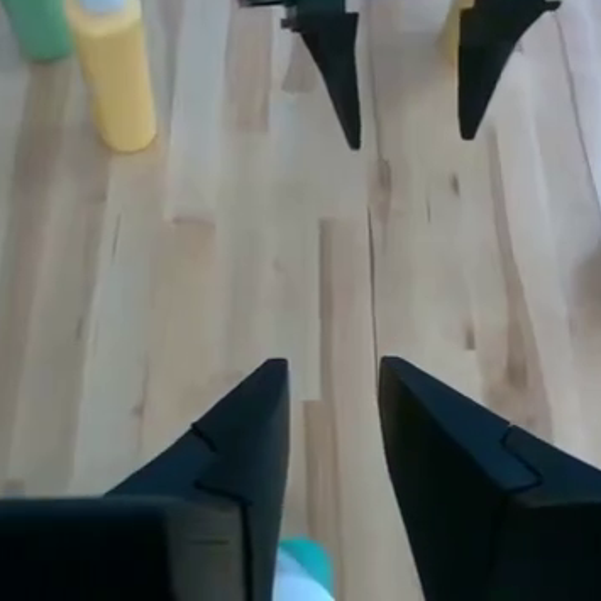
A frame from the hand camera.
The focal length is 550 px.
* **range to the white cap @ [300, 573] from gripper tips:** 0.199 m
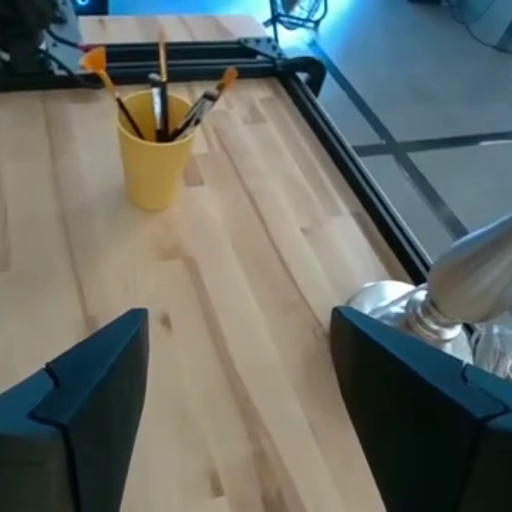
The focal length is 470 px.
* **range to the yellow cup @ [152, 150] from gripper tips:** 0.345 m
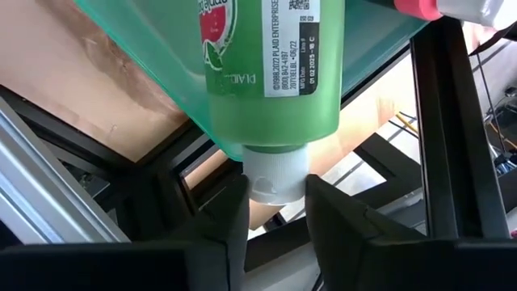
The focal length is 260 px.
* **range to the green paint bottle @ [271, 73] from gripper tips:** 0.051 m
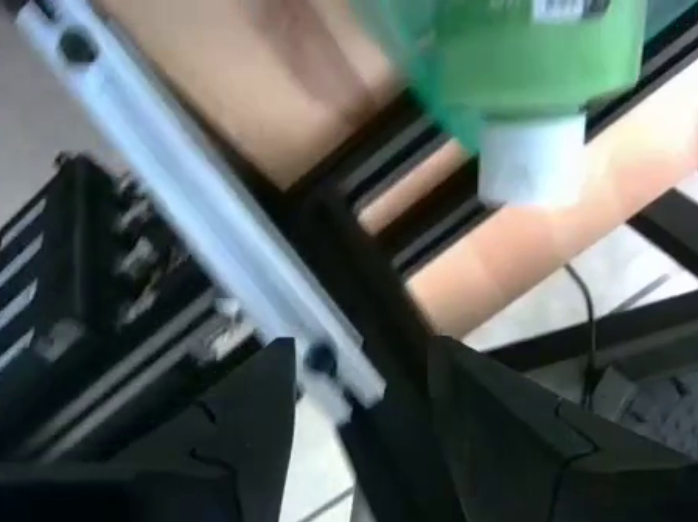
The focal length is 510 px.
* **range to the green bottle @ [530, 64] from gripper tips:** 0.079 m
